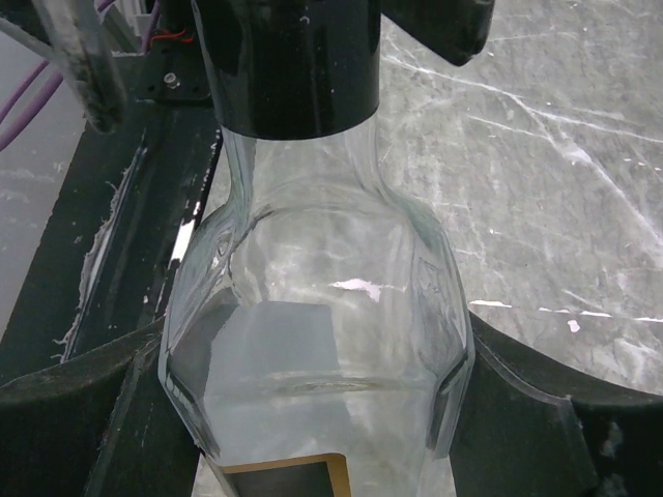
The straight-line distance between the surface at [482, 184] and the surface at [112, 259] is 269 mm.
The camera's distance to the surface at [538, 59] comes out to 340 mm.
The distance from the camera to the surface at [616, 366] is 254 mm.
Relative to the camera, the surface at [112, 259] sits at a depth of 328 mm.
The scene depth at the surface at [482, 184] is 309 mm.
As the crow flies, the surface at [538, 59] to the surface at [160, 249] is 319 mm.
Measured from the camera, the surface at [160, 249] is 328 mm away.
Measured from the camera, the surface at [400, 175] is 321 mm away.
